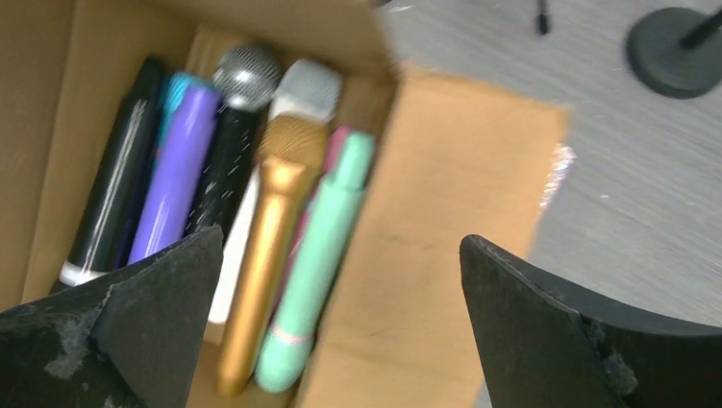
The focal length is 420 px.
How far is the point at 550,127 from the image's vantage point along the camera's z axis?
0.766 ft

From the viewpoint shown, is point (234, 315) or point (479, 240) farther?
point (234, 315)

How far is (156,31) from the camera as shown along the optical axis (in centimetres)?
31.1

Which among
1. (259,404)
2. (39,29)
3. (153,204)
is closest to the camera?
(39,29)

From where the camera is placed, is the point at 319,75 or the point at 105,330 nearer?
the point at 105,330

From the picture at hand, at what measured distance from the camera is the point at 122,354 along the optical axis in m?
0.09

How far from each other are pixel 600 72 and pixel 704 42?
111 mm

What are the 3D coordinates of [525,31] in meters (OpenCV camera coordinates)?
(0.191, -0.202, 0.483)

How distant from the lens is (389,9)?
49.0 centimetres

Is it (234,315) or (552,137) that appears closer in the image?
(552,137)

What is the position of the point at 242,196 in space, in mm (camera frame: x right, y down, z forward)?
(-99, -7, 342)

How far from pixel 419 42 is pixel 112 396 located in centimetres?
47.2

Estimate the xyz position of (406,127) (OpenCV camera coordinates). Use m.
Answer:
(0.025, -0.042, 0.229)

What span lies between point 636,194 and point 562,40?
0.628 ft

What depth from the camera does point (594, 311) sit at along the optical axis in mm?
80

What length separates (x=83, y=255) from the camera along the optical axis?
0.29 metres

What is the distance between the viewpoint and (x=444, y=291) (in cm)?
24.4

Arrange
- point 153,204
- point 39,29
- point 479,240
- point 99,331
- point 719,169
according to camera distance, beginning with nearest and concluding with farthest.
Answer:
point 99,331
point 479,240
point 39,29
point 153,204
point 719,169

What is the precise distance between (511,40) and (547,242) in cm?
23.5

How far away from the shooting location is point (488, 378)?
0.12 metres

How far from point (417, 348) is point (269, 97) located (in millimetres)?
213

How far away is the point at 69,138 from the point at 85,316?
258 mm

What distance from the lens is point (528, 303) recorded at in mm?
94
